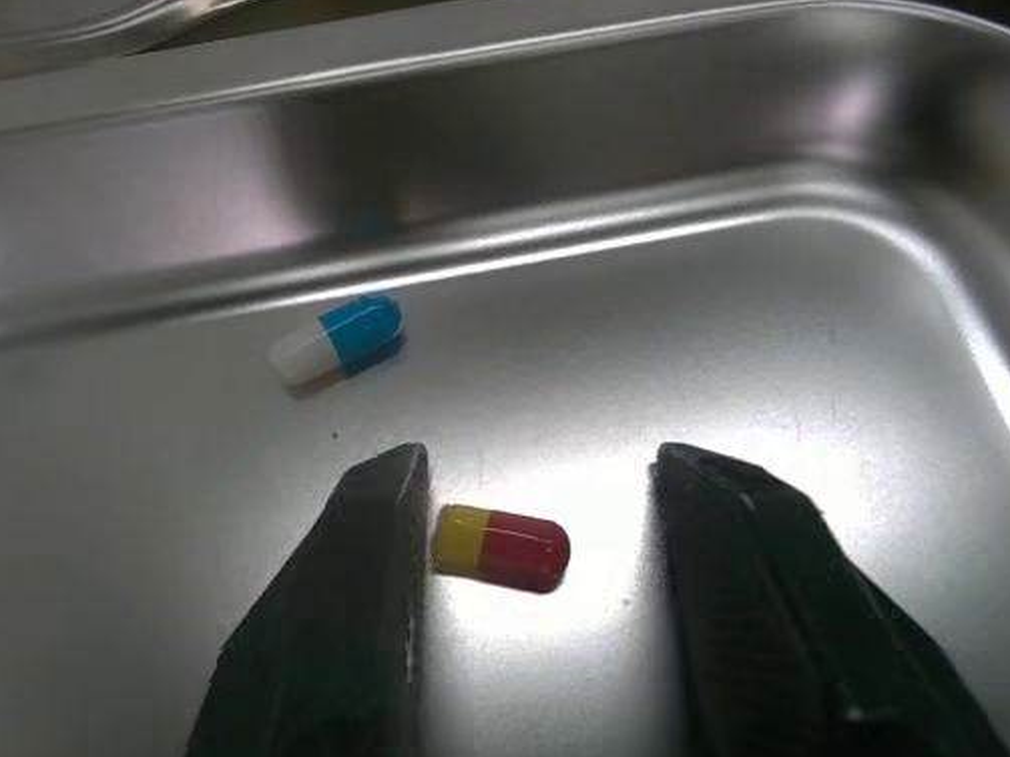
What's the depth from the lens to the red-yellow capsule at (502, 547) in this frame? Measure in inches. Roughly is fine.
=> It's about 4 in away.
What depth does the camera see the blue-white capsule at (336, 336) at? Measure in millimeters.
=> That's 108 mm.
